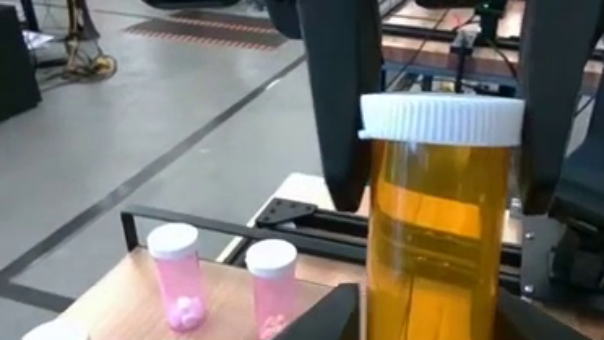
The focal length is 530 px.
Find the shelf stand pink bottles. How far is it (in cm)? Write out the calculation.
Pixel: (271, 283)
Opposite edges: (254, 290), (294, 290)
Span in pixels = 294 - 254 = 40 px
Physical span ≈ 2.2 cm
Depth = focal length * physical span / span in pixels = 530 * 2.2 / 40 = 29.1 cm
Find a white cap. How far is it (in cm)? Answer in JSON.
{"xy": [442, 117], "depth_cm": 8.1}
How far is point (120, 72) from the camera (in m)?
3.748
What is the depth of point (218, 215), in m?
2.282
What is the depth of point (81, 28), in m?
4.147
